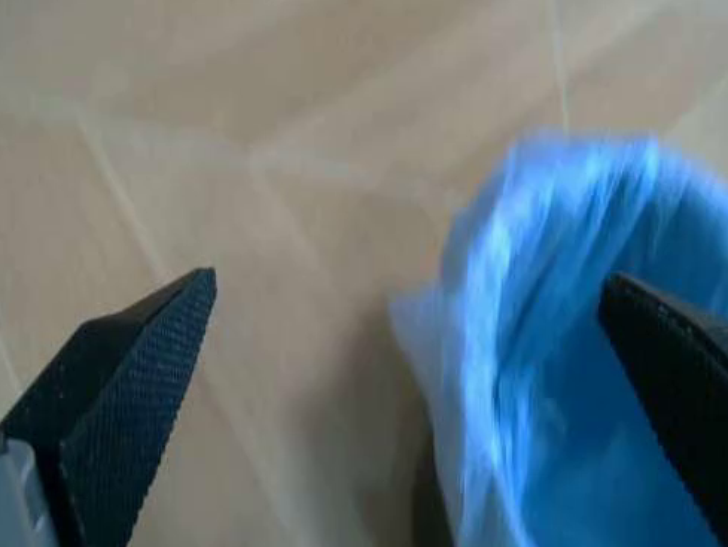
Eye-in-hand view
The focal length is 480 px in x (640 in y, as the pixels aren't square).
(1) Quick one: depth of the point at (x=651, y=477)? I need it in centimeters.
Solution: about 40.0 centimeters
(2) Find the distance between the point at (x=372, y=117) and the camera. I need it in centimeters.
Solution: about 61.7 centimeters
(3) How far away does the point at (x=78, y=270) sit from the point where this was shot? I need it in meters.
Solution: about 0.489 meters
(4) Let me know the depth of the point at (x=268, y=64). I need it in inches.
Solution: about 24.8 inches
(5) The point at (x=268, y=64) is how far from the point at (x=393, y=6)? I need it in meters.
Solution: about 0.205 meters
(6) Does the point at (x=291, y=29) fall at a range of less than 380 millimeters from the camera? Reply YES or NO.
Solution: NO
